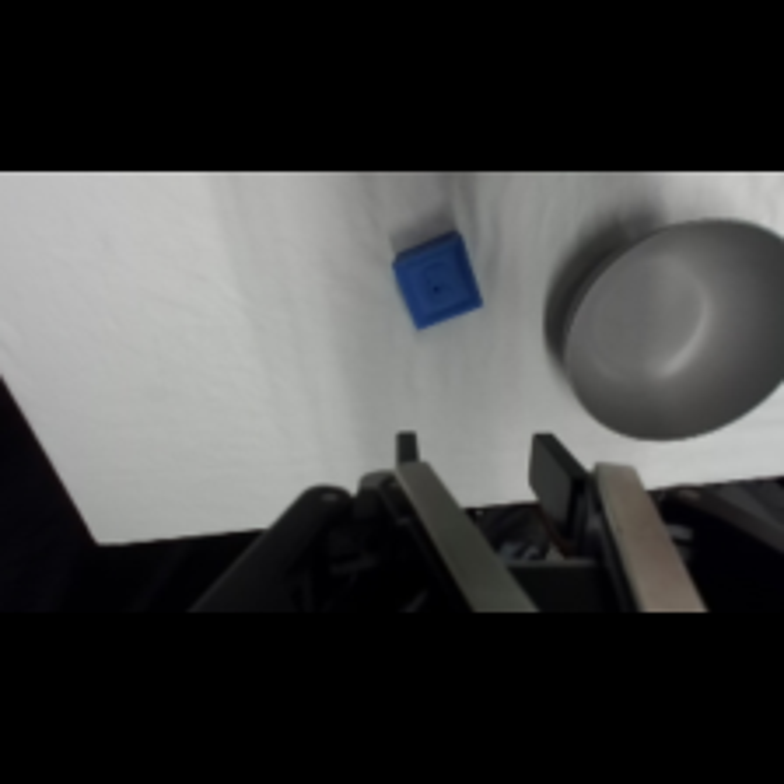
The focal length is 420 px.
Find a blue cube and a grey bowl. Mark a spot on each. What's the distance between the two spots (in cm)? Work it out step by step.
Blue cube: pixel (435, 281), depth ≈ 32.6 cm
Grey bowl: pixel (673, 334), depth ≈ 37.8 cm
Gap in the image plane ≈ 22.0 cm
Depth gap = 37.8 - 32.6 = 5.2 cm
Distance = √(gap in the image plane² + depth gap²) = √(22.0² + 5.2²) = 22.6 cm
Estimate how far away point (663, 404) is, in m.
0.385
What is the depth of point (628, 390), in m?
0.393
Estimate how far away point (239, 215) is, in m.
0.357
